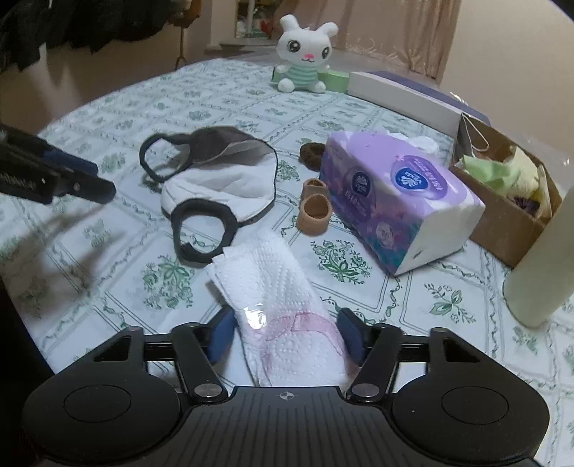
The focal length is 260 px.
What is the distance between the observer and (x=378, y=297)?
0.18 m

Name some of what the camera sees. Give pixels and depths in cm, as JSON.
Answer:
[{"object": "purple tissue pack", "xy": [394, 194], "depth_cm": 17.6}, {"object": "cardboard box", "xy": [509, 222], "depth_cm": 19.9}, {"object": "folded white paper towel", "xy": [276, 287], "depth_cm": 14.4}]

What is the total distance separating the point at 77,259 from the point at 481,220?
386 millimetres

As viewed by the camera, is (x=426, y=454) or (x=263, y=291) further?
(x=263, y=291)

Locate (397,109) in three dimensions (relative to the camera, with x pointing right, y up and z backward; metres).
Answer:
(0.250, 0.312, -0.507)

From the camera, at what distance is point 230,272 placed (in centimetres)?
15.0

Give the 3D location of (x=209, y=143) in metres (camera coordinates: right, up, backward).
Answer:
(-0.072, 0.099, -0.231)

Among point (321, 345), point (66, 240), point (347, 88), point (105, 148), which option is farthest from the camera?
point (347, 88)

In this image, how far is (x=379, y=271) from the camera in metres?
0.20

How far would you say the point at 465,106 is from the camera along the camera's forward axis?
528mm

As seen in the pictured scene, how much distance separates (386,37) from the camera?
4.718 feet

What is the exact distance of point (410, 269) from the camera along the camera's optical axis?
198 mm

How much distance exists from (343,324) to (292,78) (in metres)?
0.57

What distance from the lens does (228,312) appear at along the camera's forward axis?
0.409ft

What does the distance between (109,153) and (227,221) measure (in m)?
0.24

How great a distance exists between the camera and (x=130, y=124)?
0.36 m

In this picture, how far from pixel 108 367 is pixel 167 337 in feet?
0.09

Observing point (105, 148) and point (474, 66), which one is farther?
point (474, 66)
